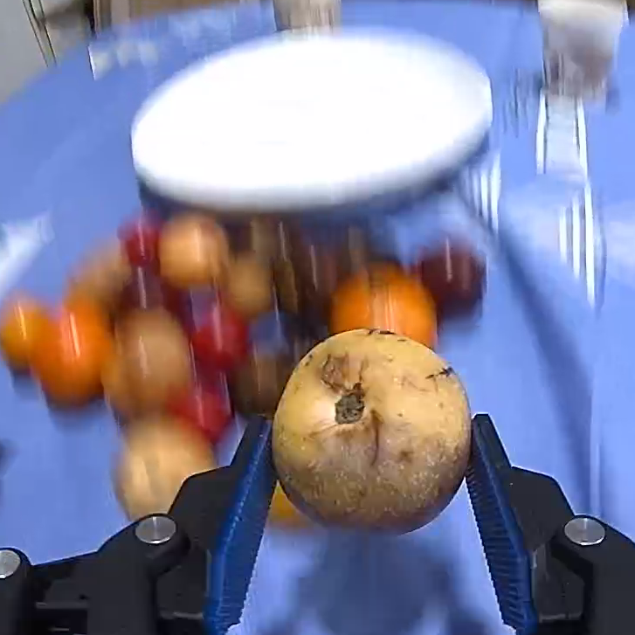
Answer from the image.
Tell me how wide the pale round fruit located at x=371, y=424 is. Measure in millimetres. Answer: Approximately 42 millimetres.
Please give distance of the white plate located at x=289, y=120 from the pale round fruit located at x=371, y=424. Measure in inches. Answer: Roughly 13.3 inches in a straight line.
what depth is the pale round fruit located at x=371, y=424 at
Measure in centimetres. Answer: The depth is 10.5 centimetres.
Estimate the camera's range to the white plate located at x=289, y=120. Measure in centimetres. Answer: Around 39.6 centimetres.
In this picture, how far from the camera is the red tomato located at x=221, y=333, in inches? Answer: I'd estimate 9.1 inches.
